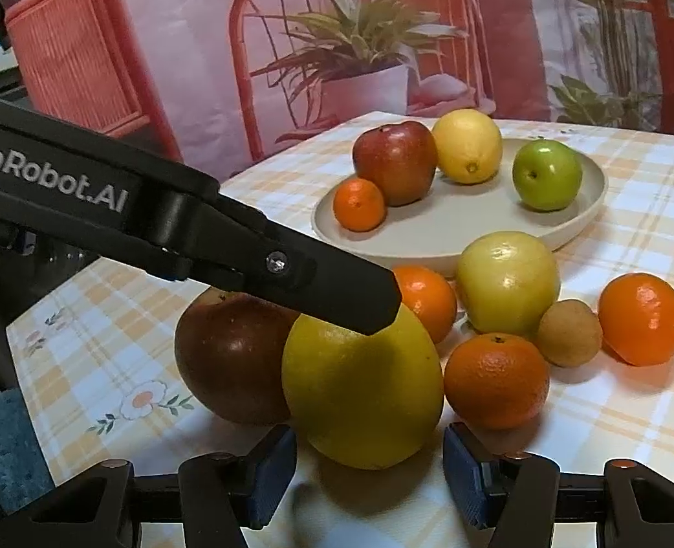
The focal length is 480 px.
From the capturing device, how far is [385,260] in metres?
0.244

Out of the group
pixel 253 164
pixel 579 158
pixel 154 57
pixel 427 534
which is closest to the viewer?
pixel 427 534

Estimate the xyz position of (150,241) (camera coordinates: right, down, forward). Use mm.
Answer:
(-32, -6, 79)

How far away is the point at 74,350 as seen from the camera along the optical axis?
1.059ft

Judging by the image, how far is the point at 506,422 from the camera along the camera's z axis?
0.151 meters

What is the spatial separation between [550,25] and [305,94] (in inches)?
17.93

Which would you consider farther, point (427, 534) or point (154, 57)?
point (154, 57)

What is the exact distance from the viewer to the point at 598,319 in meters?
0.175

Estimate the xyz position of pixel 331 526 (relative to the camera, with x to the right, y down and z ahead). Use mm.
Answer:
(-3, 86, 150)

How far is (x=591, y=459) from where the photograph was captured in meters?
0.139

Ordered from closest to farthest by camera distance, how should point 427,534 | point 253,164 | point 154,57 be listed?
point 427,534, point 154,57, point 253,164

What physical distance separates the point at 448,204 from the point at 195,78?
20.95 inches

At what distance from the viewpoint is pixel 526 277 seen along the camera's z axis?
185 millimetres

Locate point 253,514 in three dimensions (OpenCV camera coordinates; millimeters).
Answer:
(-18, 49, 89)

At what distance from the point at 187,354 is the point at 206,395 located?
0.057ft

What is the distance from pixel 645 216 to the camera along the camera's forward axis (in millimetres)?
263

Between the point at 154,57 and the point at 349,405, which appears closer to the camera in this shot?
the point at 349,405

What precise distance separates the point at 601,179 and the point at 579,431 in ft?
0.591

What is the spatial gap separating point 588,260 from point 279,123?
23.93 inches

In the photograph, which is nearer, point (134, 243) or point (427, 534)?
point (134, 243)

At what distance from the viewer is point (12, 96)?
0.979 meters

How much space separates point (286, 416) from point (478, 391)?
7.6 cm

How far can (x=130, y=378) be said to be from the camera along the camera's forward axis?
26.7cm
